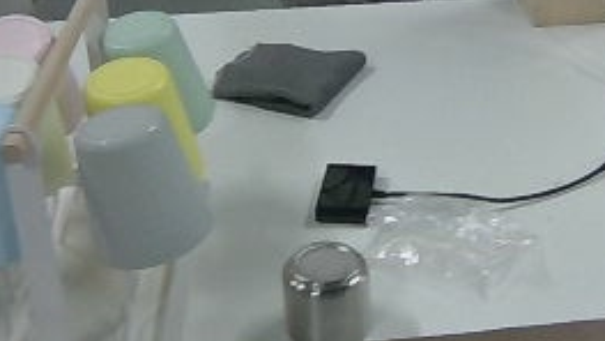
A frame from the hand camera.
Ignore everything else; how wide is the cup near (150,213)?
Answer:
around 6.2 centimeters
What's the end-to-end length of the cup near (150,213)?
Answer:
around 9.4 centimeters
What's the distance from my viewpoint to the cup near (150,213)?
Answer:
around 62.6 centimeters
